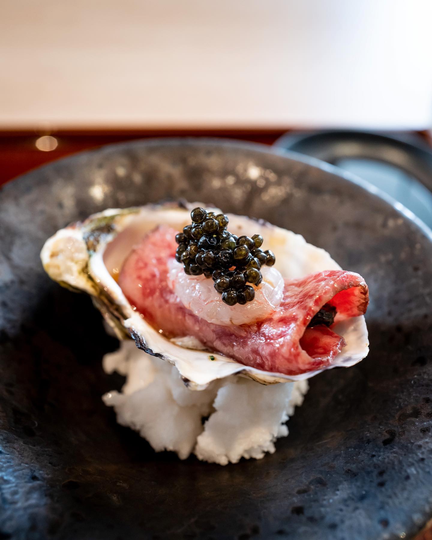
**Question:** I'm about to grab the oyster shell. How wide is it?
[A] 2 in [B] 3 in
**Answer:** [A] 2 in

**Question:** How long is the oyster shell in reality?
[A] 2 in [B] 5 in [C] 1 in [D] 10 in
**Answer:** [B] 5 in

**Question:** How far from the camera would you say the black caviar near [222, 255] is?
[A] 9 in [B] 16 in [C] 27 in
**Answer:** [A] 9 in

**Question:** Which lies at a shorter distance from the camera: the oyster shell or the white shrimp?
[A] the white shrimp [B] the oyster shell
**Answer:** [A] the white shrimp

